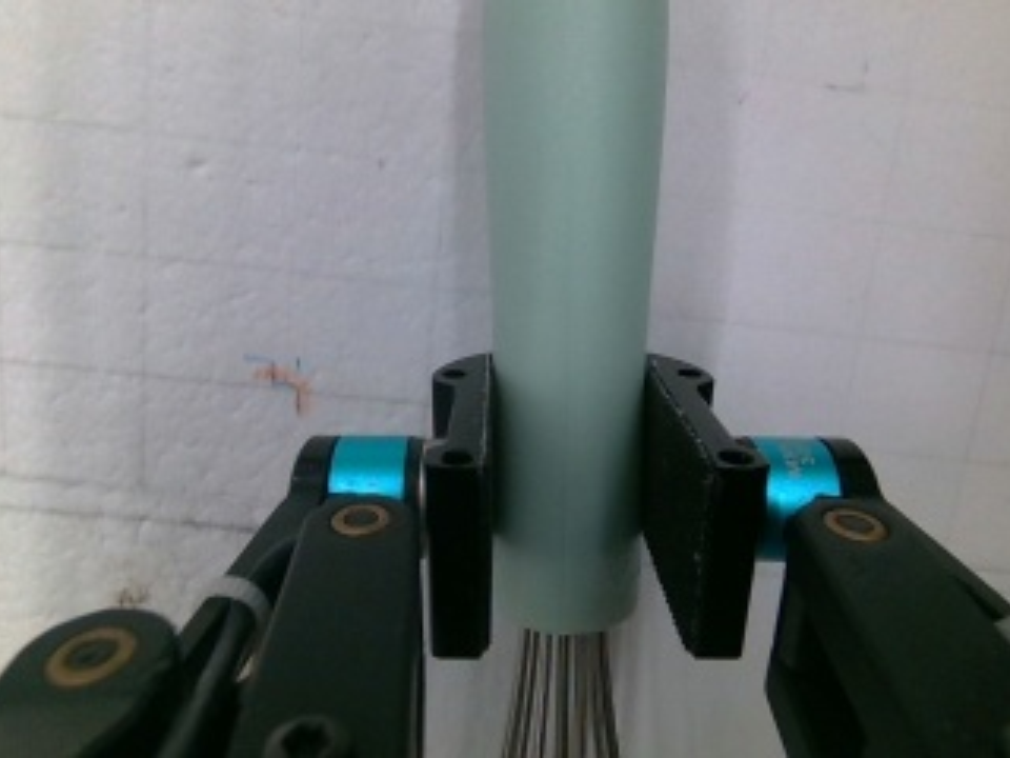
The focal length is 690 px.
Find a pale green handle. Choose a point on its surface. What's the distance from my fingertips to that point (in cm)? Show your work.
Where the fingertips would meet: pixel (557, 424), depth ~ 11.4 cm
Pale green handle: pixel (576, 52), depth ~ 7.5 cm
Forward = object depth - fingertip depth = 7.5 - 11.4 = -3.9 cm
Right of the fingertips ~ -0.1 cm
Down from the fingertips ~ -4.3 cm
Distance = sqrt(forward**2 + right**2 + down**2) = sqrt((-3.9)**2 + (-0.1)**2 + (-4.3)**2) = 5.8 cm
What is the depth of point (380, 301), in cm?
11.2
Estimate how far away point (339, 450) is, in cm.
8.0
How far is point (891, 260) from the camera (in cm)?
11.3
